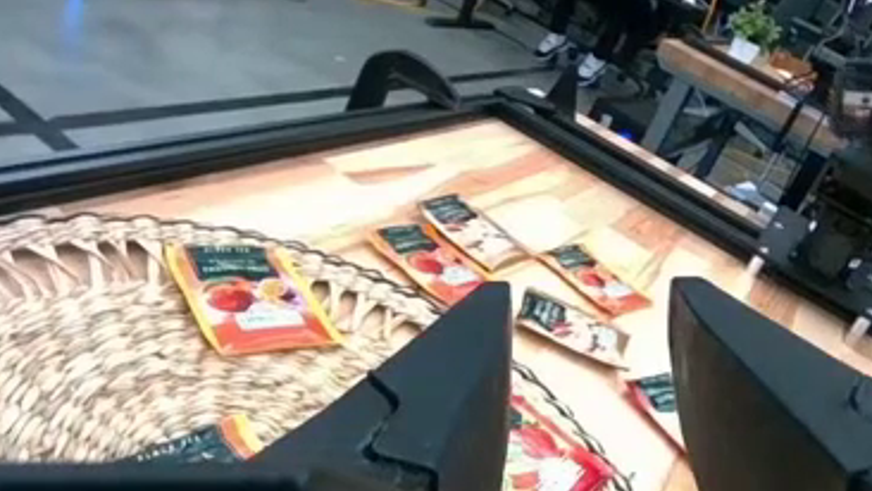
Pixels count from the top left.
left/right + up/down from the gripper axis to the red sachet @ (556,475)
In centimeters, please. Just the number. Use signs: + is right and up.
[0.2, -18.5]
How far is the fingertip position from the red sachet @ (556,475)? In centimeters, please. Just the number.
26.0
